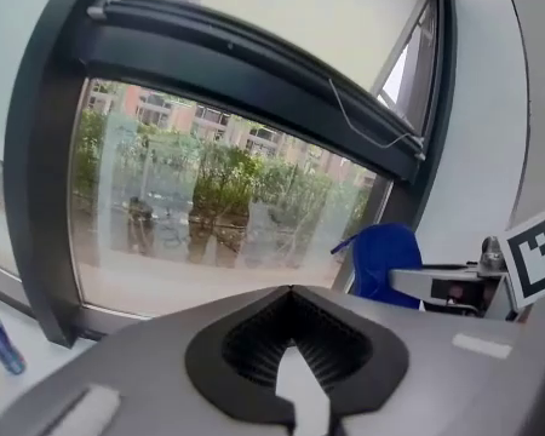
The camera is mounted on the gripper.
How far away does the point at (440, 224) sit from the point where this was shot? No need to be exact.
41 centimetres
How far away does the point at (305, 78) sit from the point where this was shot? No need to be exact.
26 centimetres
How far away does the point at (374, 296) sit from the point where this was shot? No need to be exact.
19 centimetres
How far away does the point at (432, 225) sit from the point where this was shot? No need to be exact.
43 centimetres
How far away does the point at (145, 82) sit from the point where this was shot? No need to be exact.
26 centimetres
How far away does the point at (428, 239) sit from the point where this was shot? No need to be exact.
44 centimetres
